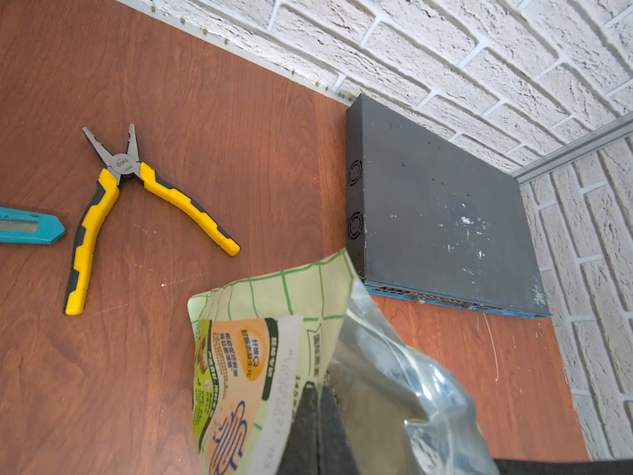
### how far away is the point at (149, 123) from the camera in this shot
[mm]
Around 300 mm

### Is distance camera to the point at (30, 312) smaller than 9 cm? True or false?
False

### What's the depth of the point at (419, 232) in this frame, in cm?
Around 38.8 cm

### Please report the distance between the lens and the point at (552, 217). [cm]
Around 64.6 cm

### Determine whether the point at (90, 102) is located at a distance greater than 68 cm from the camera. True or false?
False

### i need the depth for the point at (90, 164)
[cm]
Around 26.2 cm

